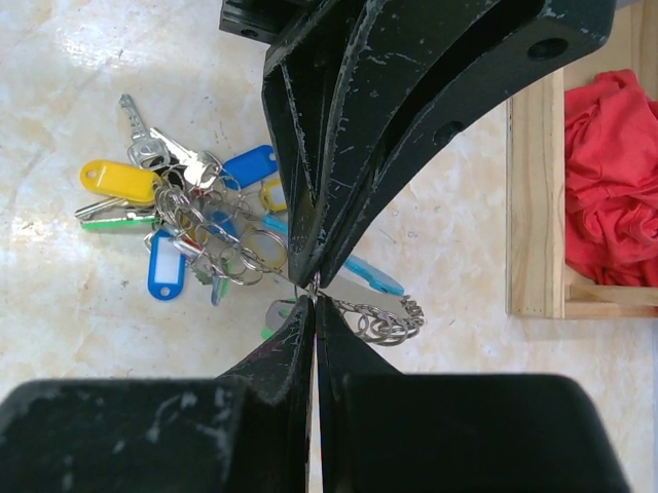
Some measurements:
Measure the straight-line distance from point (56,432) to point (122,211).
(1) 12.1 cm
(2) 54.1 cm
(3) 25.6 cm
(3)
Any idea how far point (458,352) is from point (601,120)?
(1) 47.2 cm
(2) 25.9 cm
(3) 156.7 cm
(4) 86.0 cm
(2)
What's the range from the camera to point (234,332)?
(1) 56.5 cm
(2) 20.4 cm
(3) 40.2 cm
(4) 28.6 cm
(4)
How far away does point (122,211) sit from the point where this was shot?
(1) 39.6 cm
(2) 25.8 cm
(2)
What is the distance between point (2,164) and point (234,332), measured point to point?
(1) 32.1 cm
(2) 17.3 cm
(2)
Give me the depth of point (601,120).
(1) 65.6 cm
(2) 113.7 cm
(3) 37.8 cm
(3)
